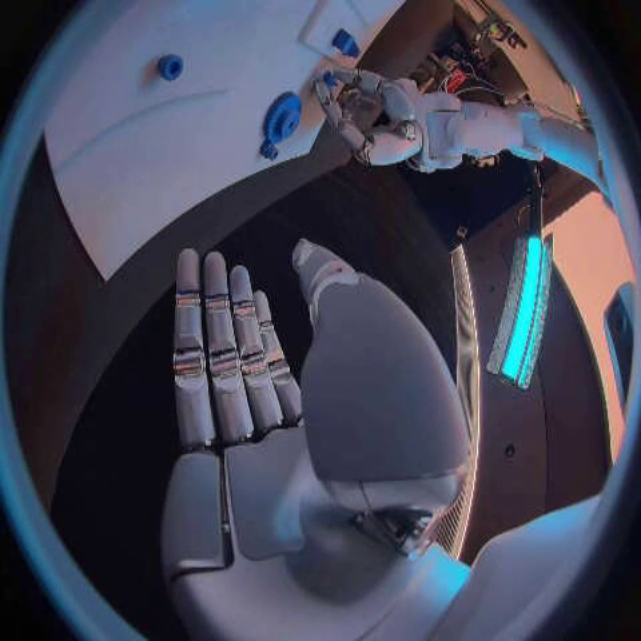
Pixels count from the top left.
Query: What is the Euclidean distance between pixel (191, 238) and pixel (311, 131), in cm? Reply in plain English.
Result: Best guess: 25.9 cm.
Query: Is pixel (311, 131) more in the foreground than pixel (257, 139)?
Result: no
Query: Which is farther away in this picture, pixel (212, 202) or pixel (251, 138)? Reply in plain English.
Result: Looks like pixel (212, 202).
Query: Would you say pixel (282, 152) sits under 60 cm away from the camera?
Result: yes
Query: Note to self: check how much farther pixel (191, 238) is from the camera than pixel (178, 155). Answer in cm. Reply in plain English.
Result: My estimate is 9.9 cm.
Query: Report the point-to-point distance between pixel (282, 152) and pixel (257, 139). Answer in cm. Reply in plain English.
Result: My estimate is 8.7 cm.
